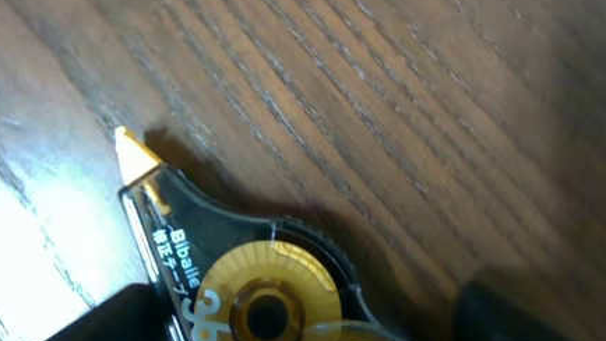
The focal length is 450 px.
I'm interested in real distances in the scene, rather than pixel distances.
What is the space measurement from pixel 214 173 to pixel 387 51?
48 millimetres

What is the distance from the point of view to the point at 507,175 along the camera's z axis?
102 millimetres

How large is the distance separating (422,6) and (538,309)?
7.3cm

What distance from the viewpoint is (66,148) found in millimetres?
102

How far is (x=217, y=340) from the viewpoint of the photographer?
0.087 m

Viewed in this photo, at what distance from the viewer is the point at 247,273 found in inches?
3.48

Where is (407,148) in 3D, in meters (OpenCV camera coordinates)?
(0.024, -0.005, 0.102)

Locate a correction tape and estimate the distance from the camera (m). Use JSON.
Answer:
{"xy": [264, 310], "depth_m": 0.088}

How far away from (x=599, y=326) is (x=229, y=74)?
10.0cm

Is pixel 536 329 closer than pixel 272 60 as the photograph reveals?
Yes

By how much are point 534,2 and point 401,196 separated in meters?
0.055

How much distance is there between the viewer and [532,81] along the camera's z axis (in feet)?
0.338

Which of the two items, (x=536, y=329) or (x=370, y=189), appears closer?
(x=536, y=329)

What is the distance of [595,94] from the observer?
4.05 inches

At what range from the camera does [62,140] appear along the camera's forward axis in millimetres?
102

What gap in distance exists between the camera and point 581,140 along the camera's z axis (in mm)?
103

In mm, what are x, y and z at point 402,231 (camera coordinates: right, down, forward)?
(22, 13, 102)
